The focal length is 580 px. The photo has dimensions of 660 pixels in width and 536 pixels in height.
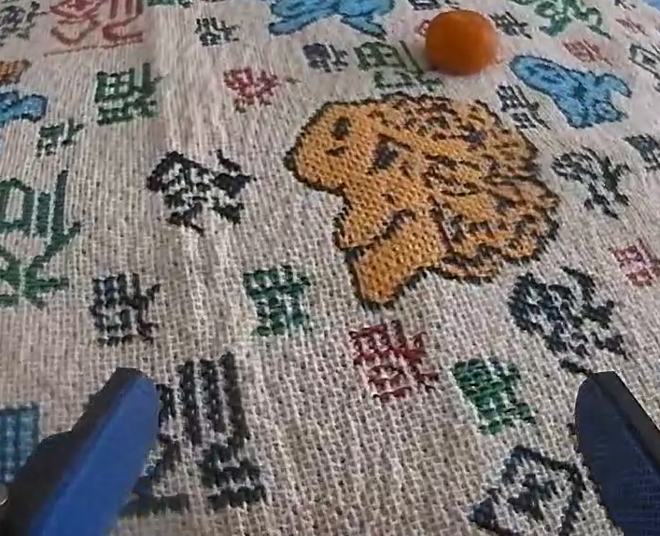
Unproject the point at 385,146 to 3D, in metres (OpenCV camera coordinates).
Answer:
(0.019, -0.042, 0.198)

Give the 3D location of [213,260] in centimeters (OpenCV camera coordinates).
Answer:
(-3.3, -0.2, 16.0)

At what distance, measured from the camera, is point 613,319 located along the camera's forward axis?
6.28 inches

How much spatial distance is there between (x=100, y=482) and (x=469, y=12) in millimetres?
222

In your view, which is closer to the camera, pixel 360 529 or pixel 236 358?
pixel 360 529

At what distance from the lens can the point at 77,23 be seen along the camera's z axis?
0.239 metres

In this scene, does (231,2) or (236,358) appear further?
(231,2)

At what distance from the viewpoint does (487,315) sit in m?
0.159

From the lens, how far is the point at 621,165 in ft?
0.659

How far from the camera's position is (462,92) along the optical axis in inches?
8.80

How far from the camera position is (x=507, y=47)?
251mm

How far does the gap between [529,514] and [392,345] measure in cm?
5.7

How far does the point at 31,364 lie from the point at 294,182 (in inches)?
3.92

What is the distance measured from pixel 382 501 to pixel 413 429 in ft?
0.067

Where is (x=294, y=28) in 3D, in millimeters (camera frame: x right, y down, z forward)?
(-17, -108, 244)

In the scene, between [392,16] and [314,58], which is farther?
[392,16]

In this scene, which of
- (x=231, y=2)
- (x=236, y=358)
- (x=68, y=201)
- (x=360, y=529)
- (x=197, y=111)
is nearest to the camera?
(x=360, y=529)

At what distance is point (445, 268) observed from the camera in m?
0.167

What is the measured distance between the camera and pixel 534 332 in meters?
0.156

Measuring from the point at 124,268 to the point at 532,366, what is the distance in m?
0.117

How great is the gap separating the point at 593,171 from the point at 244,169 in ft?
0.417

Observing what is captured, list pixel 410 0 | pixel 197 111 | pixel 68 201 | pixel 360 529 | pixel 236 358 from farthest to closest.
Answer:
1. pixel 410 0
2. pixel 197 111
3. pixel 68 201
4. pixel 236 358
5. pixel 360 529

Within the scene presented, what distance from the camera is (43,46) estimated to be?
22.7cm
